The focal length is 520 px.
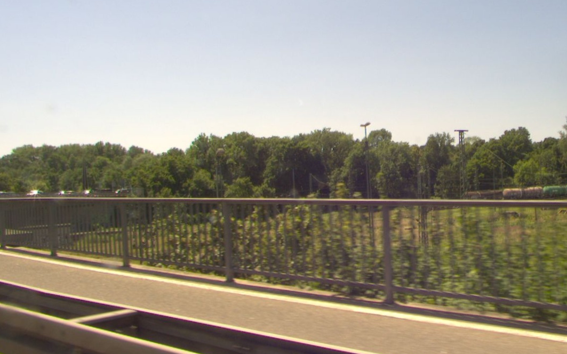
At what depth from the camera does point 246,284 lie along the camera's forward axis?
996 cm

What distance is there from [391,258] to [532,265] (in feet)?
4.56

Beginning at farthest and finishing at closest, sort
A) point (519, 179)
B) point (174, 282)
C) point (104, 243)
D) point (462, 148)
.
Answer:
point (462, 148) → point (519, 179) → point (104, 243) → point (174, 282)

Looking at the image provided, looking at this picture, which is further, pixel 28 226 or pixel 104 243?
pixel 28 226

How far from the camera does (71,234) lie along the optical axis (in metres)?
9.54

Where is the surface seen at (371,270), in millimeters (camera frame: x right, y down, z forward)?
(1028, 1044, 5976)

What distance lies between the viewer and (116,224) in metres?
8.70

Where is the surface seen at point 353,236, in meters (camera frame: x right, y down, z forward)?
(0.76, 0.60, 5.48)

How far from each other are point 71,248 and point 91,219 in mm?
825

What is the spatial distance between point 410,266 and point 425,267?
20.5 inches

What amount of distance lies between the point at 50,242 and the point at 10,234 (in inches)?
70.2

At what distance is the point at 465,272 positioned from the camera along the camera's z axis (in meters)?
5.47

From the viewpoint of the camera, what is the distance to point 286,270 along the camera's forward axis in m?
6.26

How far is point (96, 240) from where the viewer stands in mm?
8965

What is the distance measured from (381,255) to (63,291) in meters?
3.93

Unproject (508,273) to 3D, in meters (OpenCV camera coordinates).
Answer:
(2.26, 0.93, 4.94)

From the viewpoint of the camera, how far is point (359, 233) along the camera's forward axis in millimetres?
6347

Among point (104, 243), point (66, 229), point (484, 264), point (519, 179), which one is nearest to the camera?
point (484, 264)

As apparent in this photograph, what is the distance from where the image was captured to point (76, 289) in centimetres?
706

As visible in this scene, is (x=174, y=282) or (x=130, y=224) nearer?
(x=174, y=282)

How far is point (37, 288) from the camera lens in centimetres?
736

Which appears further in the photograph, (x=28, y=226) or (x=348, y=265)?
(x=28, y=226)

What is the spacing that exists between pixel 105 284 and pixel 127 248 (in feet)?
4.01
